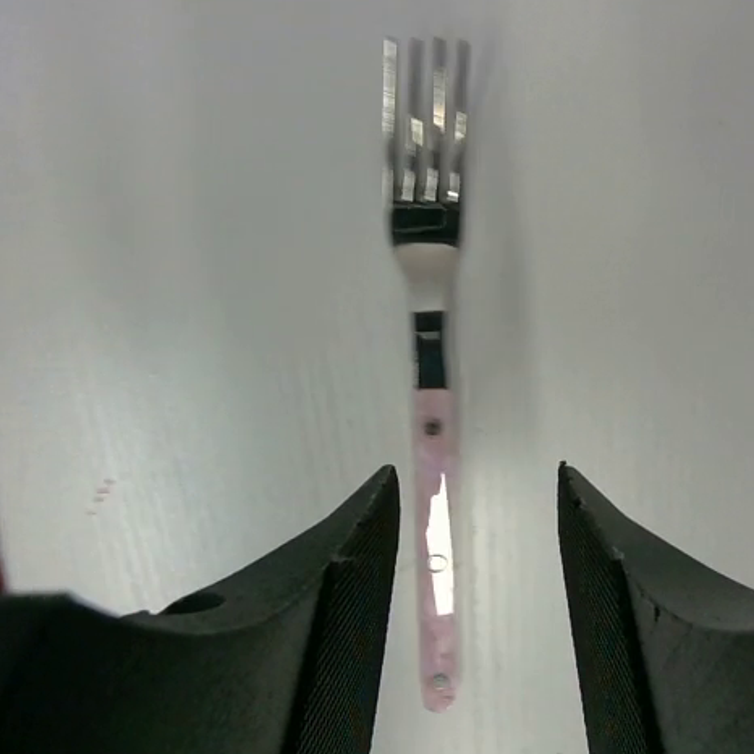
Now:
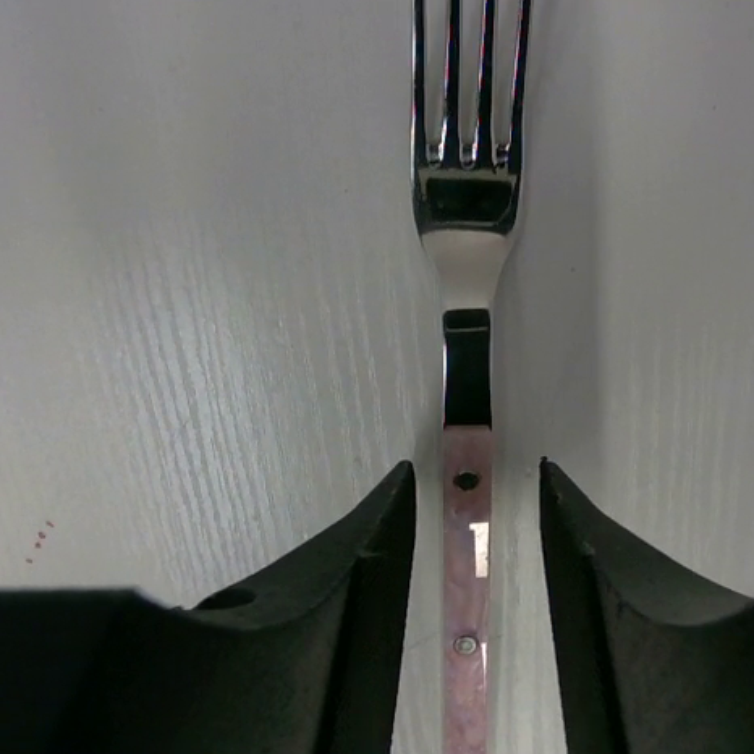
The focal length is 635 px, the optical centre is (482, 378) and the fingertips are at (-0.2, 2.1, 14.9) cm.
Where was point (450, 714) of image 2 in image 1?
[425, 625]
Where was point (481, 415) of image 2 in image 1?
[443, 385]
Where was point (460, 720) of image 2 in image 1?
[433, 631]
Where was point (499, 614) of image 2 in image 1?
[462, 543]
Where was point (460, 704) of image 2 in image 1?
[433, 616]
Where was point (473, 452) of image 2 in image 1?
[436, 406]
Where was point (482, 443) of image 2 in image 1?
[443, 401]
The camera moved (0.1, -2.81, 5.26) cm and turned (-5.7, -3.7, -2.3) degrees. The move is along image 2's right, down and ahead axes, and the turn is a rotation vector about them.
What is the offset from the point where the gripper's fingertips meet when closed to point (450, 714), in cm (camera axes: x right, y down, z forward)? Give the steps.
Same point in image 1: (425, 625)
Lens distortion: small
With the camera's turn undone = (425, 625) rotated by (5.7, 3.7, 2.3) degrees = (459, 552)
Shift in y = 552 - 714 = -162 px
Pixels from centre = 552 - 378 = 174 px
Depth = (focal length * move down - pixels from centre * move ahead) / shift = (635 * (-2.81) - 174 * 5.26) / (-162) = (-1784.35 - 915.24) / (-162) = -2699.59 / (-162) = 16.7 cm
Right of the camera = (x - centre x) * depth / focal length = (450 - 482) * 16.7 / 635 = -0.8 cm
Down from the camera = (y - centre y) * depth / focal length = (714 - 378) * 16.7 / 635 = 8.8 cm
Offset = (right, down, depth) - fingertips = (-0.8, 8.8, 16.7) - (-0.2, 2.1, 14.9) = (-0.6, 6.7, 1.8) cm
Between the fingers? no
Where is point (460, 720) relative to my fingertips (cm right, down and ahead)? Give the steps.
Same point in image 1: (433, 631)
Lens distortion: small
With the camera's turn undone = (433, 631) rotated by (5.7, 3.7, 2.3) degrees = (467, 558)
Shift in y = 558 - 720 = -162 px
Pixels from centre = 558 - 378 = 180 px
Depth = (focal length * move down - pixels from centre * move ahead) / shift = (635 * (-2.81) - 180 * 5.26) / (-162) = (-1784.35 - 946.8) / (-162) = -2731.15 / (-162) = 16.9 cm
Right of the camera = (x - centre x) * depth / focal length = (460 - 482) * 16.9 / 635 = -0.6 cm
Down from the camera = (y - centre y) * depth / focal length = (720 - 378) * 16.9 / 635 = 9.1 cm
Offset = (right, down, depth) - fingertips = (-0.6, 9.1, 16.9) - (-0.2, 2.1, 14.9) = (-0.4, 7.0, 2.0) cm
Between the fingers? no
